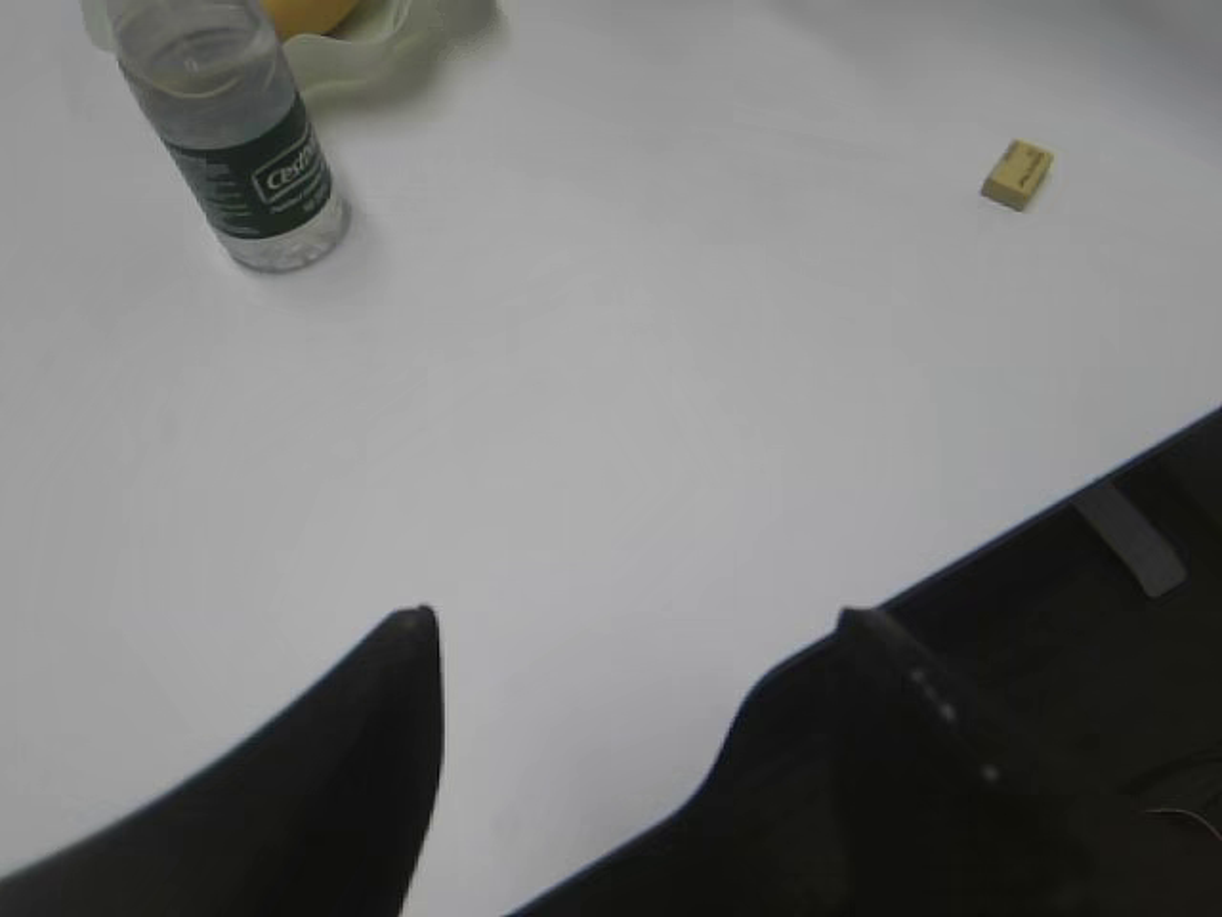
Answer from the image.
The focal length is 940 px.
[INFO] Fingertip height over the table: 0.208 m.
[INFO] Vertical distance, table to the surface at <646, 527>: 0.000 m.
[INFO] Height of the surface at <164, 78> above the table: 0.103 m.
